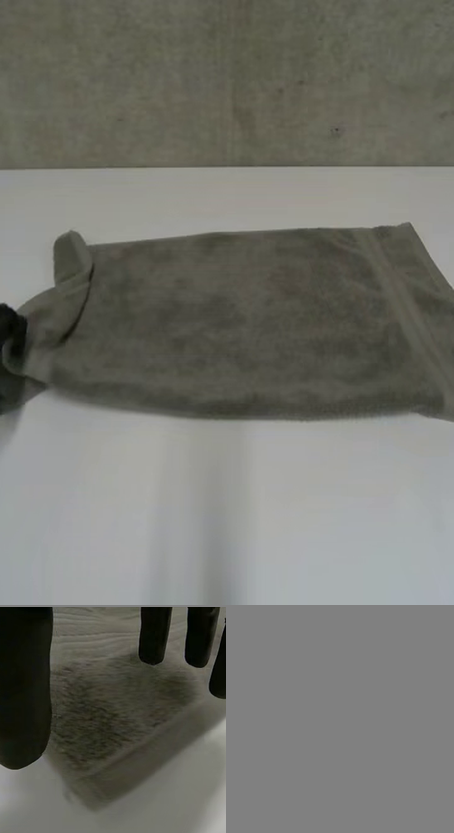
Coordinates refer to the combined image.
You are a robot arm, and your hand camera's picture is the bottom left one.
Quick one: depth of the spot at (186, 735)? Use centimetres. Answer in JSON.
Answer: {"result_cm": 19.1}
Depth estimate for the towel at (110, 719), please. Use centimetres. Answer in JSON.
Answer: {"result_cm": 18.0}
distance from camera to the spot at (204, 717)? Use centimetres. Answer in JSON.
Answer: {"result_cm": 20.9}
